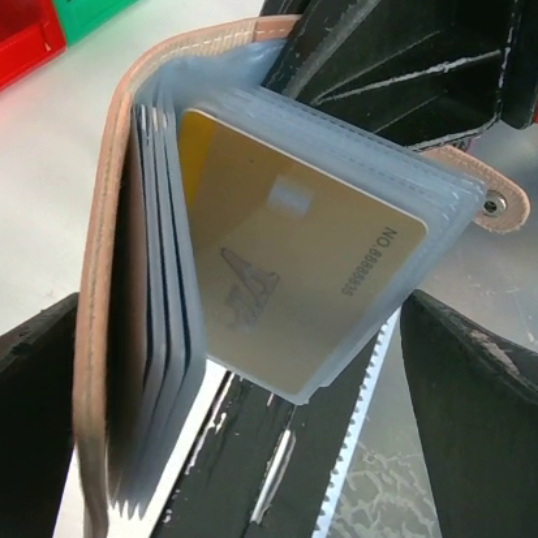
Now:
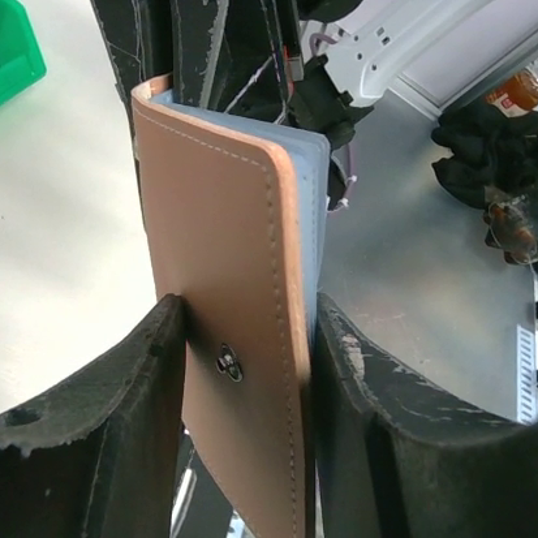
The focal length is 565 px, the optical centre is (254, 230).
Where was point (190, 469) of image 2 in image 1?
[289, 430]
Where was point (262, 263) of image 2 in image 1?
moved
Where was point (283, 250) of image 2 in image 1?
moved
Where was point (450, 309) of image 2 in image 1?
out of view
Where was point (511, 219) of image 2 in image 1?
out of view
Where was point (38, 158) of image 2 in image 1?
hidden
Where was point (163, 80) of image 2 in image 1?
moved
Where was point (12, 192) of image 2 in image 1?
hidden
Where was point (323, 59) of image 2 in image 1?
out of view
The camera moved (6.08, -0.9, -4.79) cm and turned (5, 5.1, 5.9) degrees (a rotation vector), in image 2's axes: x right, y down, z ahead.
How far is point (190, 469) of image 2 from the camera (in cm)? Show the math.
In image 1: (289, 430)
Lens distortion: small
Without the rotation = (289, 430) rotated by (-5, -5.1, -5.9) degrees = (263, 484)
Shift in x = 263 − 190 = 73 px
Pixels from centre = 263 − 254 = 9 px
Depth = (focal length × move right − pixels from centre × move ahead) / shift = (565 × 6.08 − 9 × (-4.79)) / 73 = (3435.2 − (-43.11)) / 73 = 3478.31 / 73 = 47.6 cm
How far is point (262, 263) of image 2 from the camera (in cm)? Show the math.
In image 1: it moved, so can't triangulate
Estimated depth ≈ 11.0 cm
